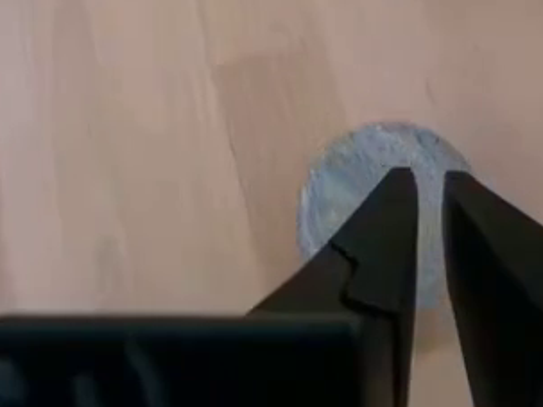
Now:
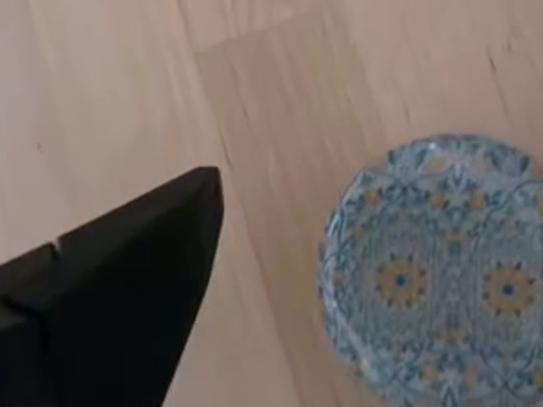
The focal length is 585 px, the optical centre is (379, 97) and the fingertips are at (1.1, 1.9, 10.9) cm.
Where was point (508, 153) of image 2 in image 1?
[428, 136]
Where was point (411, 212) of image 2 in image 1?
[361, 170]
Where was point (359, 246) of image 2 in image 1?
[325, 195]
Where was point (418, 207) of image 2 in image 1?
[366, 167]
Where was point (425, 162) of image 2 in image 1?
[373, 135]
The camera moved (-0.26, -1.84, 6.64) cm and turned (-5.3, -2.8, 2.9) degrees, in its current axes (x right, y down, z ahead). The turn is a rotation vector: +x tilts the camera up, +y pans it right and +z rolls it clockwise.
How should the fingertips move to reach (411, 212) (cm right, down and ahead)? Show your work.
Match in image 1: (361, 170)
Lens distortion: small
Without the rotation = (361, 170) rotated by (5.3, 2.8, -2.9) degrees = (392, 116)
Disparity in y = 116 - 212 = -96 px
Pixels from centre = 116 - 97 = 19 px
Depth = (focal length * move down - pixels from centre * move ahead) / disparity = (585 * (-1.84) - 19 * 6.64) / (-96) = (-1076.4 - 126.16) / (-96) = -1202.56 / (-96) = 12.5 cm
Right of the camera = (x - centre x) * depth / focal length = (411 - 379) * 12.5 / 585 = 0.7 cm
Down from the camera = (y - centre y) * depth / focal length = (212 - 97) * 12.5 / 585 = 2.5 cm
Offset = (right, down, depth) - fingertips = (0.7, 2.5, 12.5) - (1.1, 1.9, 10.9) = (-0.4, 0.6, 1.6) cm
Between the fingers? maybe
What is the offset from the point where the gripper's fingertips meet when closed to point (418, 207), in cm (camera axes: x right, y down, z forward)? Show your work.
Match in image 1: (366, 167)
Lens distortion: small
Without the rotation = (366, 167) rotated by (5.3, 2.8, -2.9) degrees = (397, 112)
Disparity in y = 112 - 207 = -95 px
Pixels from centre = 112 - 97 = 15 px
Depth = (focal length * move down - pixels from centre * move ahead) / disparity = (585 * (-1.84) - 15 * 6.64) / (-95) = (-1076.4 - 99.6) / (-95) = -1176 / (-95) = 12.4 cm
Right of the camera = (x - centre x) * depth / focal length = (418 - 379) * 12.4 / 585 = 0.8 cm
Down from the camera = (y - centre y) * depth / focal length = (207 - 97) * 12.4 / 585 = 2.3 cm
Offset = (right, down, depth) - fingertips = (0.8, 2.3, 12.4) - (1.1, 1.9, 10.9) = (-0.3, 0.4, 1.5) cm
Between the fingers? maybe
